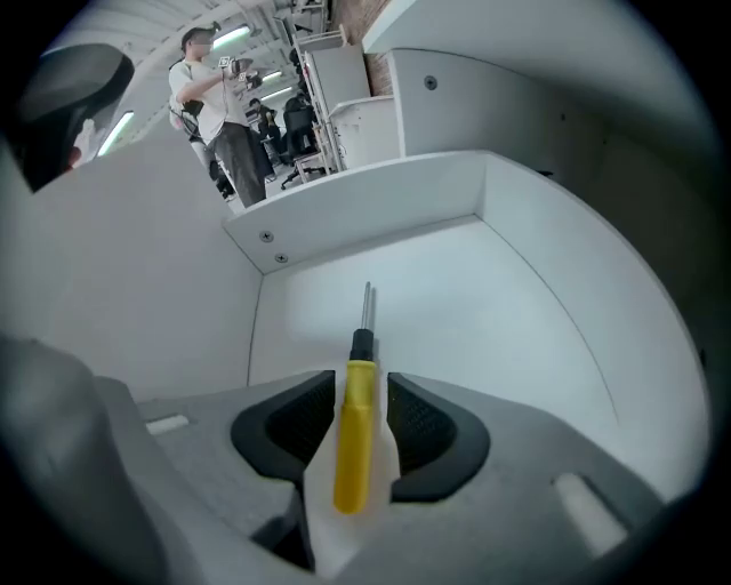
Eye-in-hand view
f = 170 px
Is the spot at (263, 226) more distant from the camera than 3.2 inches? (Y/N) Y
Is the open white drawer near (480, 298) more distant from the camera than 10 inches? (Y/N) N
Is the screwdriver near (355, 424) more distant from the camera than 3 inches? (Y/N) Y
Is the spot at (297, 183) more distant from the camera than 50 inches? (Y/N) Y
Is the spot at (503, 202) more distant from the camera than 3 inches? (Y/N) Y
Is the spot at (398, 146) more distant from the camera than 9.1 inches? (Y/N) N
